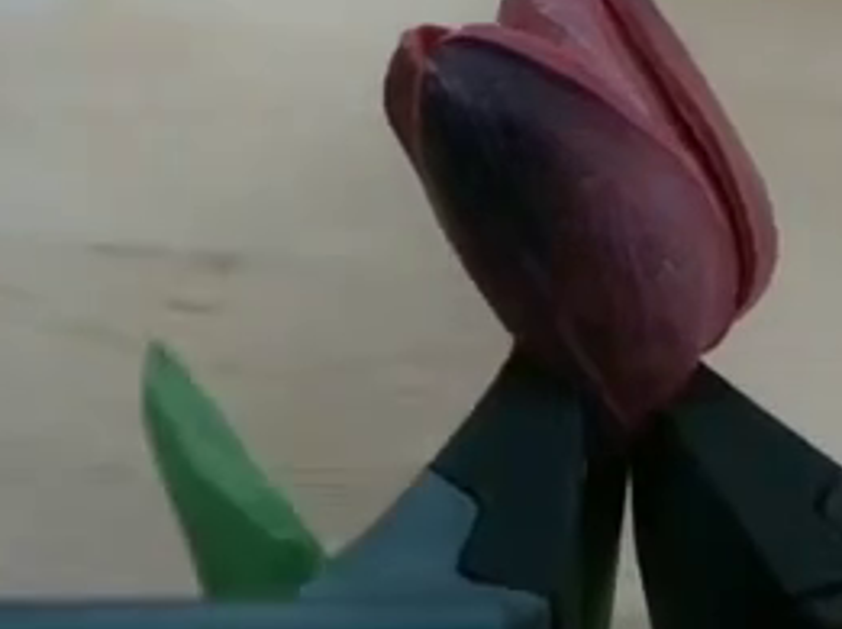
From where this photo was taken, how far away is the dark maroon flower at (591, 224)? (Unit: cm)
8.6 centimeters
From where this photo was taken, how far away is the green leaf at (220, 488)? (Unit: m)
0.134 meters
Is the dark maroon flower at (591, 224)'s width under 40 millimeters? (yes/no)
yes
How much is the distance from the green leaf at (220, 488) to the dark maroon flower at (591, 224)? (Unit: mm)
73 millimeters
